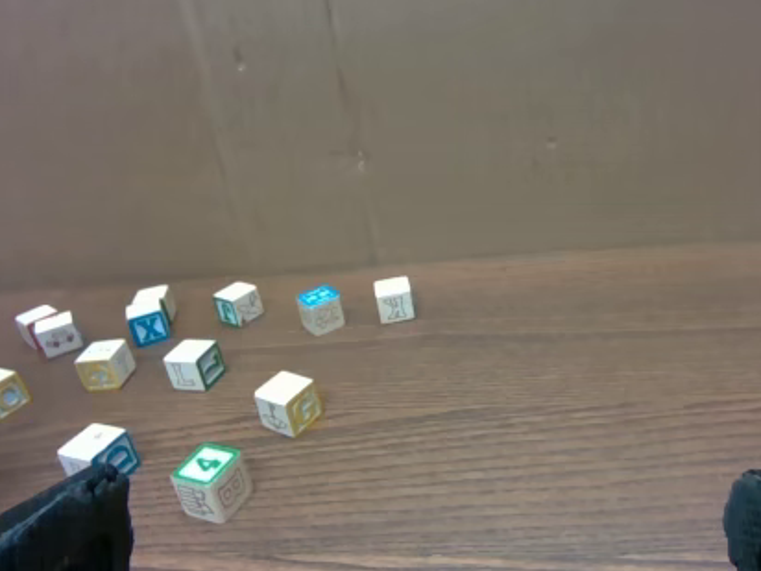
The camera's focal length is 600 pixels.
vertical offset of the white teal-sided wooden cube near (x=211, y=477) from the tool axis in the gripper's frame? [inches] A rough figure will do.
7 inches down
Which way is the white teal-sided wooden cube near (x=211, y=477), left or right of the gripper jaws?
Left
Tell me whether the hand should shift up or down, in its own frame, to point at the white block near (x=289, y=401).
Down
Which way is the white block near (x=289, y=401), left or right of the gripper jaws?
Left
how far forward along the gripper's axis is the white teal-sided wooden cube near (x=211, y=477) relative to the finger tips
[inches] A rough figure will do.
7 inches
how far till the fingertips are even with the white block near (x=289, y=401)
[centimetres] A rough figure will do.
25 centimetres
